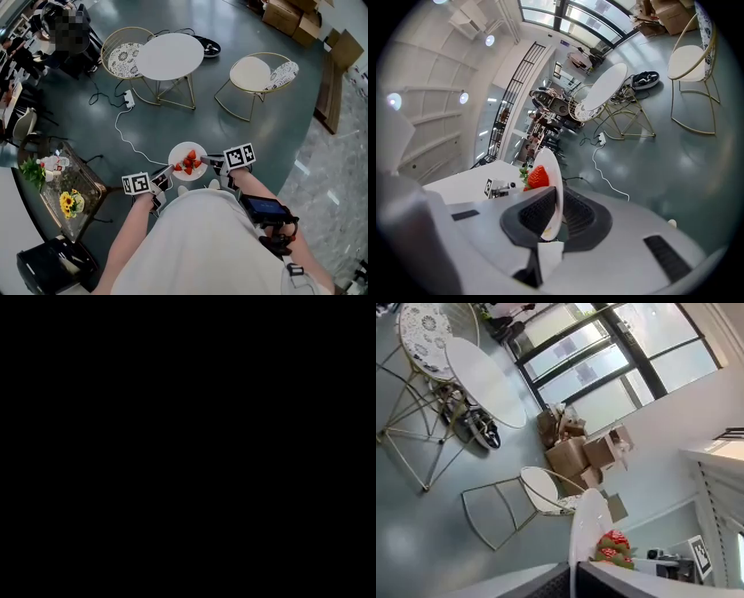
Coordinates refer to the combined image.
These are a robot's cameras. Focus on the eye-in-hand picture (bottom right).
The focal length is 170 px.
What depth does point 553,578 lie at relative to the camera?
0.076 metres

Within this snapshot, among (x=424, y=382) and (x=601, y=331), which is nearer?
(x=424, y=382)

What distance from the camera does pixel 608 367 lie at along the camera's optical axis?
3865 mm

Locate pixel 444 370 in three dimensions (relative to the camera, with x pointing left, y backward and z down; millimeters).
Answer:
(566, -753, -411)

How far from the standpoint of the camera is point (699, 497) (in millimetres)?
3239

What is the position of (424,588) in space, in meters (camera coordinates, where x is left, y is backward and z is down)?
(0.638, -0.524, 0.594)

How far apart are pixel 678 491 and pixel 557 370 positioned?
405.8cm

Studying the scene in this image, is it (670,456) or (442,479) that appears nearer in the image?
(442,479)

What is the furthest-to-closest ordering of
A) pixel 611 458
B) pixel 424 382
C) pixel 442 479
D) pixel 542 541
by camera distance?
pixel 611 458 → pixel 542 541 → pixel 424 382 → pixel 442 479

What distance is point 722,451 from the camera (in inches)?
79.13

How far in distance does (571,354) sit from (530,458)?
3.003m

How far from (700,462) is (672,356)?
8.354 feet

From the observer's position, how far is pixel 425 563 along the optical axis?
23.83 inches

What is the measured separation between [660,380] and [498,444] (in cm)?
382.2

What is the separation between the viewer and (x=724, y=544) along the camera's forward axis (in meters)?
2.579

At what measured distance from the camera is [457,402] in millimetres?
1382

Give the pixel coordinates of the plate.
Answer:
(588, 530)

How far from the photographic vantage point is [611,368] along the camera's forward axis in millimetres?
3847
